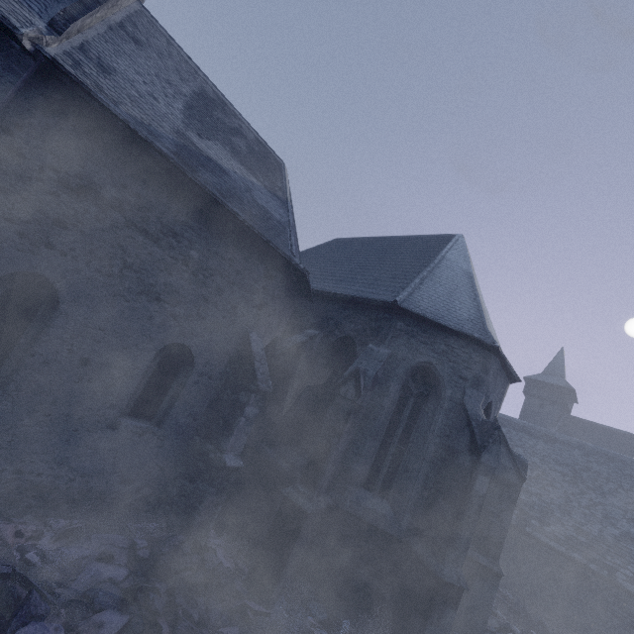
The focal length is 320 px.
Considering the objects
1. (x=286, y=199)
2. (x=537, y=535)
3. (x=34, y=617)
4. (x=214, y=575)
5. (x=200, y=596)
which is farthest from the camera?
(x=537, y=535)

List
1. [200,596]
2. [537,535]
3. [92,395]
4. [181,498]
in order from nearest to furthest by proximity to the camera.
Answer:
1. [200,596]
2. [92,395]
3. [181,498]
4. [537,535]

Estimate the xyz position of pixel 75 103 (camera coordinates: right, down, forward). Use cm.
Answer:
(-419, -371, 551)

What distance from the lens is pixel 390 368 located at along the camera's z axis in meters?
8.39

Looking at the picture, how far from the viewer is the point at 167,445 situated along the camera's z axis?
748 cm

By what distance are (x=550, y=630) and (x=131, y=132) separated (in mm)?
20059

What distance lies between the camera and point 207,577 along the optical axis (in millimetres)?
5816

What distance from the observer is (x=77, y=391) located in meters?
6.15

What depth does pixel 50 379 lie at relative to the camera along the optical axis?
5.84 m

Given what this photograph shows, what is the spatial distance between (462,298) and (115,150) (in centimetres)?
936

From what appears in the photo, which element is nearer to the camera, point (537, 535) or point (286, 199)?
point (286, 199)

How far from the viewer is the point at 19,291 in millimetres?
5543

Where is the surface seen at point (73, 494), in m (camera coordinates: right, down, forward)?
(-4.88, 3.57, 6.37)

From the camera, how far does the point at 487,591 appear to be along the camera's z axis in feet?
27.9

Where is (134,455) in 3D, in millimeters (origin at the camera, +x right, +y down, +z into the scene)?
(-4043, 3057, 7012)

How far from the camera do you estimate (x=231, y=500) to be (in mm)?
8766

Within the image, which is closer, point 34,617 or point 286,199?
point 34,617

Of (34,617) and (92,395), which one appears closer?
(34,617)

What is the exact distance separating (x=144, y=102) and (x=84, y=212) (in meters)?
2.75

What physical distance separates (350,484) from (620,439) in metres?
33.9

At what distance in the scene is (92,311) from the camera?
241 inches

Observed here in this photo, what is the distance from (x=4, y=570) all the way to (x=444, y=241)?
13.5 metres

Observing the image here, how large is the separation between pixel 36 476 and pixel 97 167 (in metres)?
5.86
